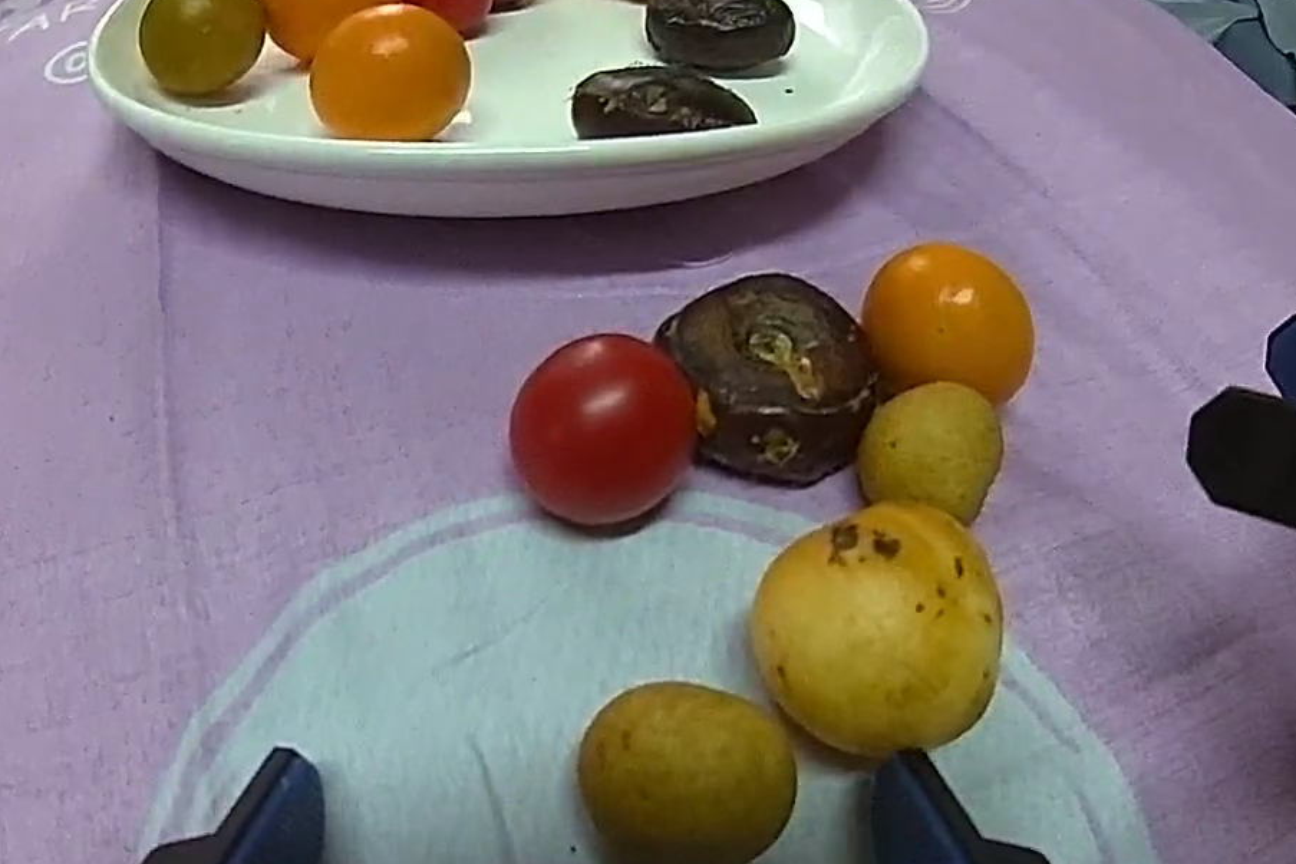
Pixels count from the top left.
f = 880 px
To fit around the red tomato at pixel <606, 419>, the fingers should spread 2.9 cm.
Relative to the camera, the white plate at pixel <510, 154> sits at a depth of 15.5 cm.
Measured from the camera, the closer of the red tomato at pixel <606, 419> and the yellow fruit at pixel <877, 620> is the yellow fruit.
